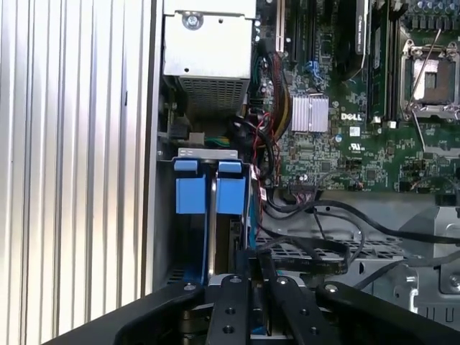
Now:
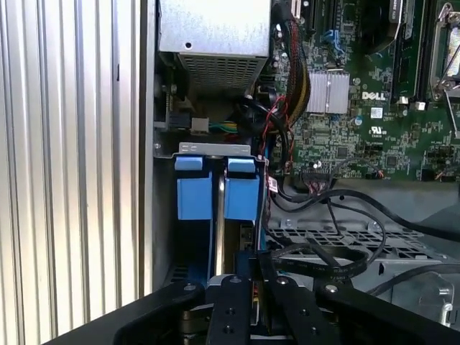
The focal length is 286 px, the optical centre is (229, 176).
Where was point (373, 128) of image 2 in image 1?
[352, 145]
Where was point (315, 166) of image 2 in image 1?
[301, 178]
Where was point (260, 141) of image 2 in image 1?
[251, 155]
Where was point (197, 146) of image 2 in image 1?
[193, 151]
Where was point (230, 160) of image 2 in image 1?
[220, 163]
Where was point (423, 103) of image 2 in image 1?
[394, 122]
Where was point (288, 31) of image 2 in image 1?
[271, 61]
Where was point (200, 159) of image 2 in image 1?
[196, 162]
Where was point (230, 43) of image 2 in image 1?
[220, 68]
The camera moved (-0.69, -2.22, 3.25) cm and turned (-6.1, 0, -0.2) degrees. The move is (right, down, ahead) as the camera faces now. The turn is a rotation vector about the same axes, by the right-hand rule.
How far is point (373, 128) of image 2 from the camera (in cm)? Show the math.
Same point in image 1: (352, 145)
Lens distortion: small
Corrected for the turn = (352, 145) rotated by (6.1, 0, 0.2) degrees = (354, 114)
Parallax in x = 354 - 373 = -19 px
Pixels from centre = 354 - 229 = 125 px
Depth = (focal length * move right - pixels from centre * move ahead) / parallax = (286 * (-0.69) - 125 * 3.25) / (-19) = (-197.34 - 406.25) / (-19) = -603.59 / (-19) = 31.8 cm
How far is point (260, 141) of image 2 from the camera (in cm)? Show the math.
Same point in image 1: (251, 155)
Lens distortion: small
Corrected for the turn = (251, 155) rotated by (6.1, 0, 0.2) degrees = (251, 124)
Parallax in y = 124 - 141 = -17 px
Pixels from centre = 124 - 176 = -52 px
Depth = (focal length * move down - pixels from centre * move ahead) / parallax = (286 * (-2.22) - (-52) * 3.25) / (-17) = (-634.92 - (-169)) / (-17) = -465.92 / (-17) = 27.4 cm
